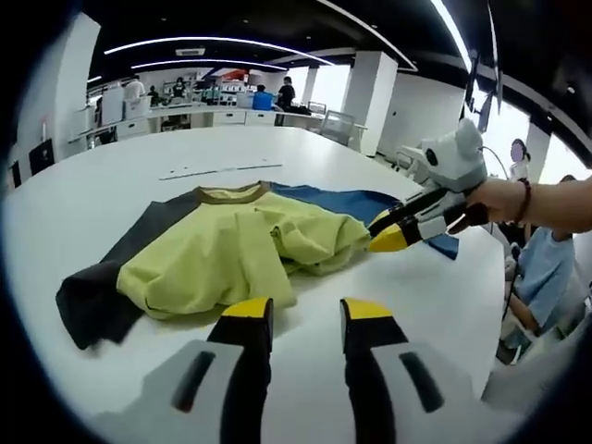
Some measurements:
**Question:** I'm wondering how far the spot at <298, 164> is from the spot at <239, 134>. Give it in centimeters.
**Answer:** 37.9 centimeters

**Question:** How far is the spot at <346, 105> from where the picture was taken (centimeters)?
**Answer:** 412.9 centimeters

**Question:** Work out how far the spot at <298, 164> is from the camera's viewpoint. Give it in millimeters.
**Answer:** 509 millimeters

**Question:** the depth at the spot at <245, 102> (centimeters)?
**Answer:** 235.9 centimeters

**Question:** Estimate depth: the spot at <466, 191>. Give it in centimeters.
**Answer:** 16.6 centimeters

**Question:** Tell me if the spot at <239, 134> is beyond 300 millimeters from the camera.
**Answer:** yes

